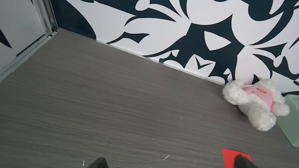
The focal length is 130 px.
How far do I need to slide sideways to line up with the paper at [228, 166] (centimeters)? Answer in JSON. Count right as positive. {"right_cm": 17.6}
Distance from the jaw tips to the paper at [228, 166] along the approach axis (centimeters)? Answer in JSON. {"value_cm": 19.6}
